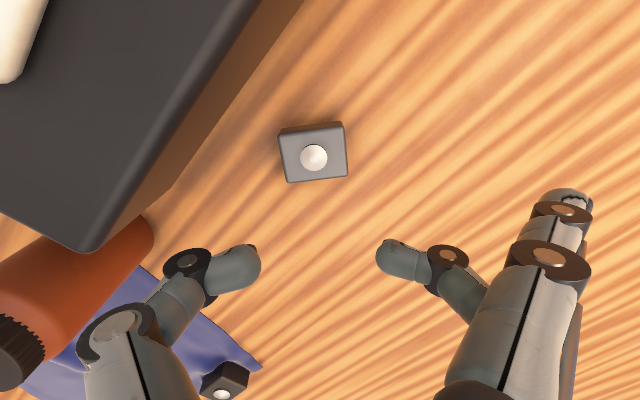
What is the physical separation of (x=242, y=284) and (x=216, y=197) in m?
0.164

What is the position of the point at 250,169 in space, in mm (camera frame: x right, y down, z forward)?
(-60, -26, 235)

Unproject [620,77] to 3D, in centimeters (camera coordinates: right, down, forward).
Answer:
(22.3, -9.1, 20.3)

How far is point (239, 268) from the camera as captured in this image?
0.098 meters

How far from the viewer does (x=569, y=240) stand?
0.233 feet

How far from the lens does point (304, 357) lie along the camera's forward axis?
35.0 cm

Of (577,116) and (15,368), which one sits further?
(577,116)

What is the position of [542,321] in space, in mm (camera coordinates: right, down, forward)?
(40, 22, 50)

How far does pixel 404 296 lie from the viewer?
0.302m

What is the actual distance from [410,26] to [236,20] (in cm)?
13.6

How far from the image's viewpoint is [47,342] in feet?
0.534

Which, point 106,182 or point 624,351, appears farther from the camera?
point 624,351

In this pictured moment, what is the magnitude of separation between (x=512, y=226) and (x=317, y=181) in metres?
0.192

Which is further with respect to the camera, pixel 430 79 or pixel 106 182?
pixel 430 79

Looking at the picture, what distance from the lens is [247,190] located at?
24.4 centimetres

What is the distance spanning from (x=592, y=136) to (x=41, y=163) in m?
0.366

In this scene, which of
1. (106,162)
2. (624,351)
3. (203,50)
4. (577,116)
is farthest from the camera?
(624,351)

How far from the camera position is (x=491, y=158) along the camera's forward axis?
23.1 cm

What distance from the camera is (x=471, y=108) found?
21.2 cm

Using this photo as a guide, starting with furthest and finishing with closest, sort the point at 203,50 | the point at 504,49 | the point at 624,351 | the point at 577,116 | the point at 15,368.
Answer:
the point at 624,351
the point at 577,116
the point at 504,49
the point at 15,368
the point at 203,50

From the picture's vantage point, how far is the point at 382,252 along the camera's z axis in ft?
0.336

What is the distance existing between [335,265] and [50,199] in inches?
8.67

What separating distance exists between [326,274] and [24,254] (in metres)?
0.231
